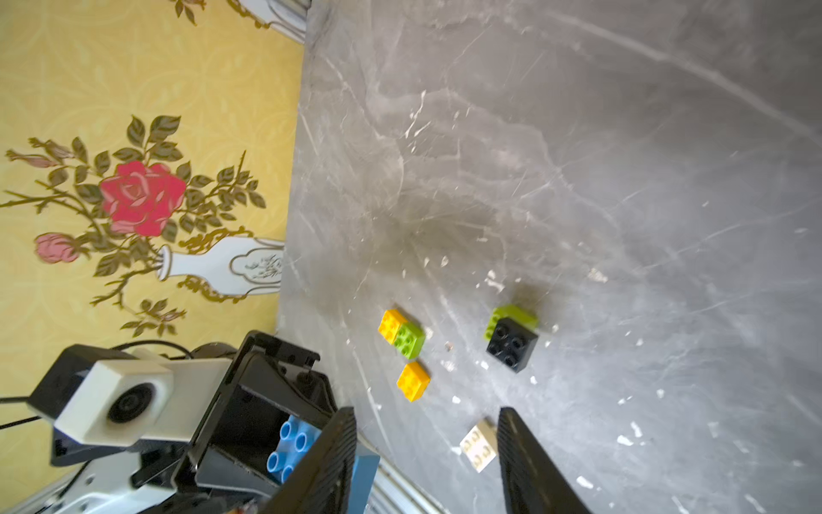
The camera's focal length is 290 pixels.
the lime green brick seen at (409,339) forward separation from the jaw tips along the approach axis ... 0.224 meters
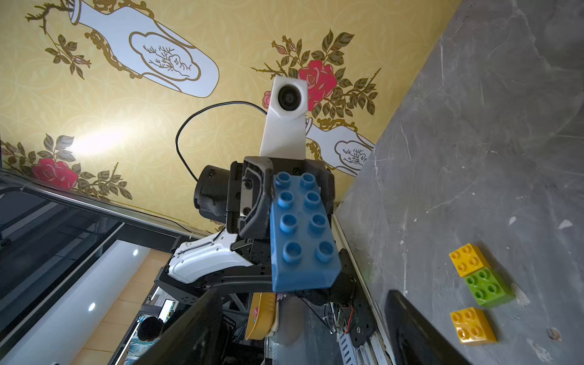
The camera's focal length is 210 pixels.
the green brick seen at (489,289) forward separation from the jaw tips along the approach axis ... 0.101 meters
